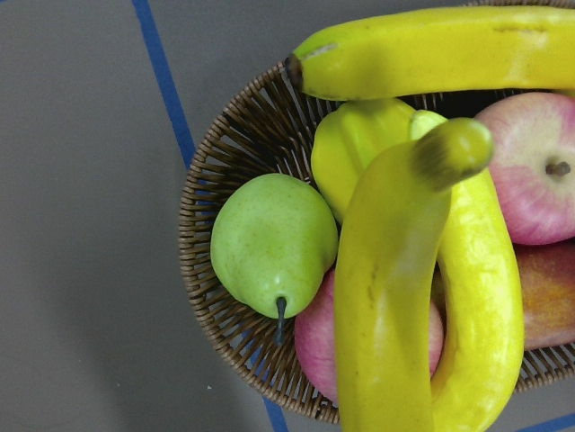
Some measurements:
Input: What is the direct line distance between the surface at 6,323 and the surface at 47,244? No need to be exact. Don't use digits.
Output: sixty-four millimetres
Input: is the surface at 66,391 more distant from the lens than the surface at 526,99
Reply YES or NO.
Output: YES
Input: Quick one: depth of the surface at 561,25? No need to be exact. Don't use digits.
Output: one hundred ninety-two millimetres
Input: Work out how far the surface at 213,386 is from the camera's viewpoint. No need to be exact. Don't use digits.
Output: two hundred ninety-three millimetres
Input: Work out how far the surface at 213,386 is from the surface at 66,391. No need to be exact. Don't use digits.
Output: one hundred four millimetres
Input: Estimate, in the real 3D scene, the distance from the surface at 281,70 to the surface at 526,99. No need to be exact. Don't use digits.
Output: one hundred twenty-six millimetres
Input: camera distance: the surface at 281,70 less than the surface at 47,244? Reply YES or NO.
Output: YES
Input: Camera-to-surface at 6,323 range? No need to be exact. Don't use digits.
Output: two hundred eighty-five millimetres
